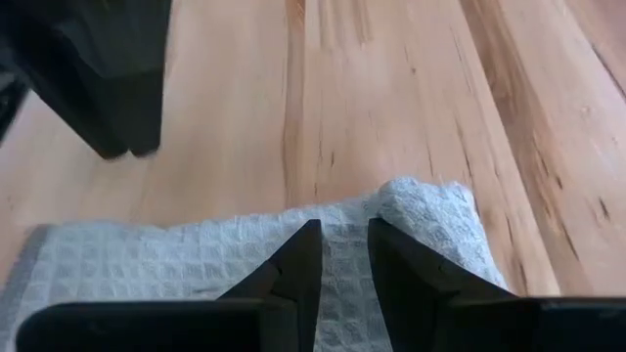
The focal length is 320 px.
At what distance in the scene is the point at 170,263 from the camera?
0.12 meters

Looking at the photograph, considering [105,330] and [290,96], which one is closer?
[105,330]

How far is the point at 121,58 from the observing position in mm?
116

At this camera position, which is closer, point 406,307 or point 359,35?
point 406,307

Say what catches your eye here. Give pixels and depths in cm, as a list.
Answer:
- towel (196, 264): 11.8 cm

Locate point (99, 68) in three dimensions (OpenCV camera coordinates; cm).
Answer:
(-7.7, -3.8, 11.0)

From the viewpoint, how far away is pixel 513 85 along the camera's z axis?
5.77 inches

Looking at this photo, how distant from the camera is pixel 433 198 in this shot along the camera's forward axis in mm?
107

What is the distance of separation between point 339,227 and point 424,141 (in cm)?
6.0

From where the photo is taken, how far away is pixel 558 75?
14.3 centimetres

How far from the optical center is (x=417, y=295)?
0.218ft

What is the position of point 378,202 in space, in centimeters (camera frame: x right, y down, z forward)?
(2.1, 0.9, 11.2)

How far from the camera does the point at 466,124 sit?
14.3cm

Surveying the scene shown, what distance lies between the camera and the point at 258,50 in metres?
0.21

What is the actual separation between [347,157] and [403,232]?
0.06 m

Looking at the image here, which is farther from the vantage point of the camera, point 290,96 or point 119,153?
point 290,96

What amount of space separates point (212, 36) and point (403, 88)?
0.15m

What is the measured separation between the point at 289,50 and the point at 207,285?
0.15 metres
